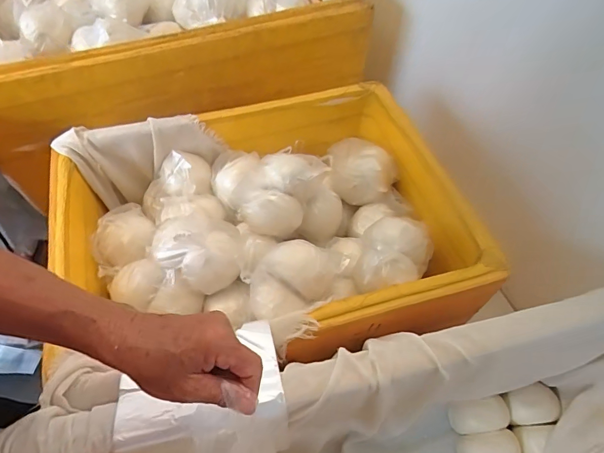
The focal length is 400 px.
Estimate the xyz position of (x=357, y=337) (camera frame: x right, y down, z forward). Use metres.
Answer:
(0.071, 0.141, 0.509)

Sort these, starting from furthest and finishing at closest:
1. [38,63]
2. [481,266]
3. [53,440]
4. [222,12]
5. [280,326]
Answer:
[222,12], [38,63], [481,266], [280,326], [53,440]

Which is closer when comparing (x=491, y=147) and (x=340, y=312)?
(x=340, y=312)

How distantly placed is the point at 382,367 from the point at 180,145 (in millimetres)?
484

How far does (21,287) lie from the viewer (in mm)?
279

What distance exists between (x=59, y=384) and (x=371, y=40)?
2.437 feet

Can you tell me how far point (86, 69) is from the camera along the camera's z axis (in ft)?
2.157

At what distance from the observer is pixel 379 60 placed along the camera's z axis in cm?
80.7

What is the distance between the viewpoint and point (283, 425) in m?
0.413

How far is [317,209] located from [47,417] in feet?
1.347

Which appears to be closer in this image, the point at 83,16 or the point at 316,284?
the point at 316,284

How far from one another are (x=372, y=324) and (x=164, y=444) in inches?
10.43

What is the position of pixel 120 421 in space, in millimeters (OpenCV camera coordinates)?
(-180, 193, 395)

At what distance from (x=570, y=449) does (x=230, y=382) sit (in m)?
0.511

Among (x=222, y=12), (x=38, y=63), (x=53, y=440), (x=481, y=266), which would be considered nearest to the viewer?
(x=53, y=440)

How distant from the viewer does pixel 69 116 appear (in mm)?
692

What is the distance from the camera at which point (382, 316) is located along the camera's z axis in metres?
0.498

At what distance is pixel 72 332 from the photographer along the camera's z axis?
283mm

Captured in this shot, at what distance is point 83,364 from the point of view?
0.447 m

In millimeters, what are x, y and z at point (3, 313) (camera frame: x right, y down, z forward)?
(-208, 60, 278)

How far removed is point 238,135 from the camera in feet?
2.329

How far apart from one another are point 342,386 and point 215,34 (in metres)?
0.602

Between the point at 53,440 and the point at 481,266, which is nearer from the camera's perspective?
the point at 53,440
